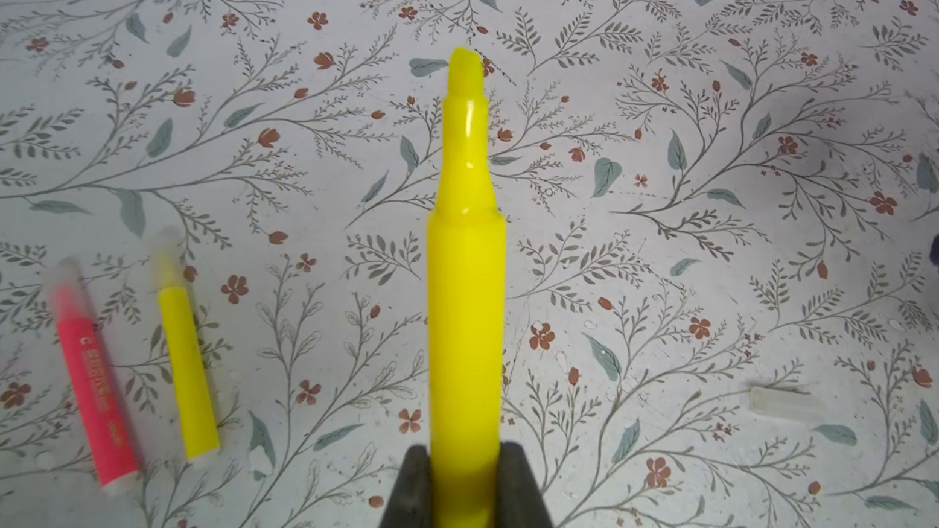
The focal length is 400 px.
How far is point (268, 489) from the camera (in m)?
0.224
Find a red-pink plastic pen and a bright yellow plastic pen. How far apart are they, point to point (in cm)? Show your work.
Red-pink plastic pen: pixel (93, 379), depth ≈ 22.8 cm
Bright yellow plastic pen: pixel (466, 286), depth ≈ 7.0 cm
Gap across the image ≈ 22.0 cm
Depth gap = 22.8 - 7.0 = 15.8 cm
Straight-line distance = √(gap across the image² + depth gap²) = √(22.0² + 15.8²) = 27.1 cm
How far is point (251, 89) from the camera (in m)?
0.310
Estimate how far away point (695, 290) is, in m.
0.273
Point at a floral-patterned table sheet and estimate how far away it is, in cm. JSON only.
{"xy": [674, 66], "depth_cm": 33.6}
